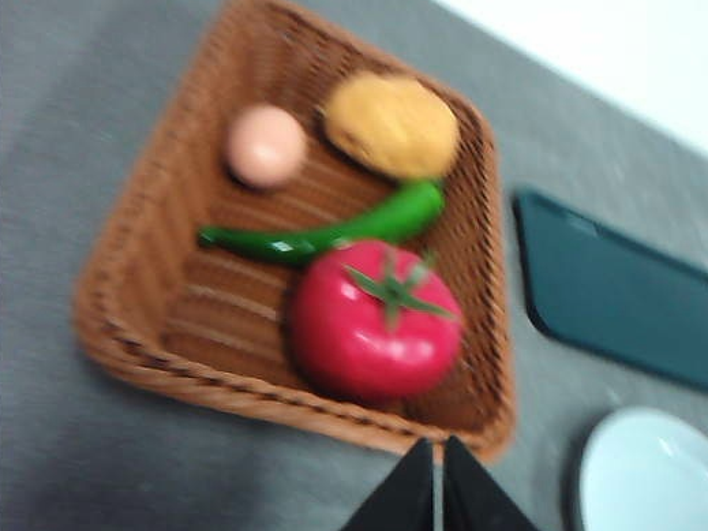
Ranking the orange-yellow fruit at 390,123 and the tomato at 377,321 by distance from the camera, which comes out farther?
That's the orange-yellow fruit.
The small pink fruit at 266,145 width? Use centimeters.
I'd put it at 4.4 centimeters.
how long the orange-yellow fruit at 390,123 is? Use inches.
Around 3.6 inches, longest side.
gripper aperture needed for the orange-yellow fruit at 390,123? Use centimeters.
Something like 6.3 centimeters.
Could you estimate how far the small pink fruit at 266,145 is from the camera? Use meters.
Somewhere near 0.342 meters.
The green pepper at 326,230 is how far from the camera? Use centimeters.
I'd estimate 34.6 centimeters.
